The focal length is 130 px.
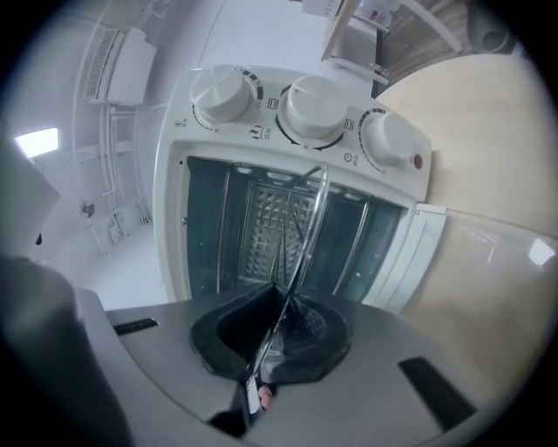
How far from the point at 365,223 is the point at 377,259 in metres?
0.050

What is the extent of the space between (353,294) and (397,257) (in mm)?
84

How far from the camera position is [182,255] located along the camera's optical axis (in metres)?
0.111

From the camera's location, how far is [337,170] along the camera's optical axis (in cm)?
8.9

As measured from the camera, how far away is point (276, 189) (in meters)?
0.331

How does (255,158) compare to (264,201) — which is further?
(264,201)

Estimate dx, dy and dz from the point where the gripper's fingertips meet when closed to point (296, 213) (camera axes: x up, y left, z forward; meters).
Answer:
(0.073, -0.056, 0.238)

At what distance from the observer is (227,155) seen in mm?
97

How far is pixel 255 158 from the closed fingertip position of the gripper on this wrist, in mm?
107

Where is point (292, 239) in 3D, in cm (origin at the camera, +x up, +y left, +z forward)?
(-5.1, -4.1, 35.8)

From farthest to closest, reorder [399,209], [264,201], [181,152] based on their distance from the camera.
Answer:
[264,201]
[399,209]
[181,152]

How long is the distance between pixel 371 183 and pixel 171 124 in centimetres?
16.7

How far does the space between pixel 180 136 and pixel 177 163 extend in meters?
0.022

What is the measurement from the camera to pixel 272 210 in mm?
346

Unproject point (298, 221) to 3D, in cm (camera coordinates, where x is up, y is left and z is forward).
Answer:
(-0.1, -5.6, 34.8)

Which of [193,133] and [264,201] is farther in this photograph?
[264,201]

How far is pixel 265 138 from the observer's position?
0.079 m

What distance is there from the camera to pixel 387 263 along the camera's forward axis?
116mm

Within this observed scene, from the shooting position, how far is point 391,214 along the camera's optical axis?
12.3 cm

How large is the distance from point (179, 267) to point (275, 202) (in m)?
0.267

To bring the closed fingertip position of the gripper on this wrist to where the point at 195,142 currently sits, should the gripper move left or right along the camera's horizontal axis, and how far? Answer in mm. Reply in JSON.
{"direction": "left", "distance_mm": 54}

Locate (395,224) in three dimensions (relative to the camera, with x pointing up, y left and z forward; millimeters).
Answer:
(-4, -129, 116)

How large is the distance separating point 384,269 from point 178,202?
0.711 feet

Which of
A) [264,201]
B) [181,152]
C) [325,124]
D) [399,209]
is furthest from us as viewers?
[264,201]

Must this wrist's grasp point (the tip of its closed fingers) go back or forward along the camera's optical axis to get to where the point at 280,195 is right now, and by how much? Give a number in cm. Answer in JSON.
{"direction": "forward", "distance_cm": 23.0}

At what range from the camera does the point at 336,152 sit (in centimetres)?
8.1
